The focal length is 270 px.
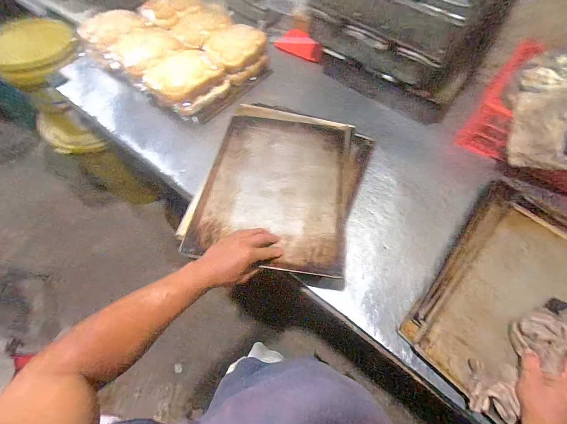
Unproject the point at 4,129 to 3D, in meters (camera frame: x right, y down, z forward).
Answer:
(-2.082, -0.619, 1.979)

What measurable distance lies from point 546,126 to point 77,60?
127.6 cm

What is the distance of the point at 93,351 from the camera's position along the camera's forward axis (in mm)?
320

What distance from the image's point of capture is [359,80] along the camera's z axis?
85.9 centimetres

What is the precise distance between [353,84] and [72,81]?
878mm

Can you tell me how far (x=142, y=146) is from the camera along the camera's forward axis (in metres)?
0.730

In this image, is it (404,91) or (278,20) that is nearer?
(404,91)

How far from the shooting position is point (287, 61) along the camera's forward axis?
0.919 metres

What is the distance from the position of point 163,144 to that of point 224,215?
1.117 feet

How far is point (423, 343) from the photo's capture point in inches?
20.42

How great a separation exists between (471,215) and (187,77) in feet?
2.854

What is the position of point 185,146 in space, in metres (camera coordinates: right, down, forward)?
(-0.280, -0.189, 0.763)

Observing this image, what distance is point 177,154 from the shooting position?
29.55 inches

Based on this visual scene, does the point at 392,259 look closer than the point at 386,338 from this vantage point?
No

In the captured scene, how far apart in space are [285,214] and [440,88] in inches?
22.83

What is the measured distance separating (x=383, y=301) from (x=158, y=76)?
2.708 feet

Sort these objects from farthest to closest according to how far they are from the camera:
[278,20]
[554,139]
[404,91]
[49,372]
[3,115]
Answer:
[3,115] → [278,20] → [404,91] → [554,139] → [49,372]

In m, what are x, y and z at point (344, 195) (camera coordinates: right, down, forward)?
(0.140, -0.037, 0.615)

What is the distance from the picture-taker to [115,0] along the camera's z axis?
105.2 centimetres

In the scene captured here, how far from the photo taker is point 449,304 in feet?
1.816

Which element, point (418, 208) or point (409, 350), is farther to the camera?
point (418, 208)

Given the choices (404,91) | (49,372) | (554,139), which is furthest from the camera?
(404,91)

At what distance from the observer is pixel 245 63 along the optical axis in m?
0.792
